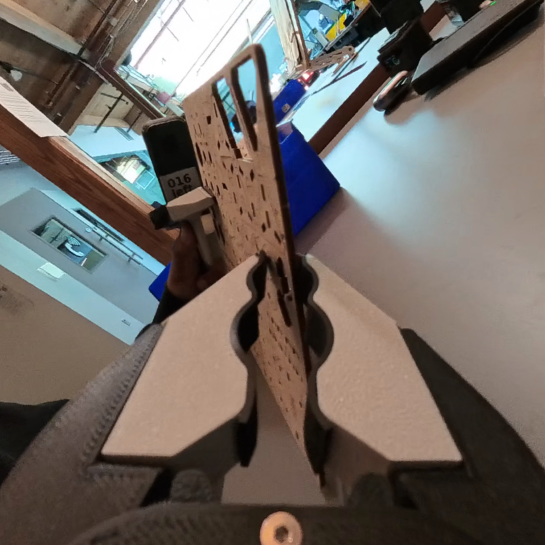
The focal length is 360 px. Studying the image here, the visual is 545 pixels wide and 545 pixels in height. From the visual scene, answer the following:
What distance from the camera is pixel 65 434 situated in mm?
67

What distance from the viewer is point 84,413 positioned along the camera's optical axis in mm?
71

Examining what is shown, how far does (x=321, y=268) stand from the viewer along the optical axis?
0.395ft

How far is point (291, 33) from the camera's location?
108.9 cm

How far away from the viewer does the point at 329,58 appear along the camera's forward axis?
1.176m

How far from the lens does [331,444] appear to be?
0.228 ft

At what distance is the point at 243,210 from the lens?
170 mm

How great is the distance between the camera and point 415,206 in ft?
0.953

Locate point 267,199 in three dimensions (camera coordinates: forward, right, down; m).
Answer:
(0.131, -0.002, -0.026)

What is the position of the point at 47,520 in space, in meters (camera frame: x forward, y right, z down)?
(0.054, -0.034, 0.038)

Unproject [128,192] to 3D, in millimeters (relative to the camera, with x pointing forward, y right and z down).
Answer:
(1949, -758, -416)

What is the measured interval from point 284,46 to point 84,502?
1417 mm

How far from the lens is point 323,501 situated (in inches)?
6.73
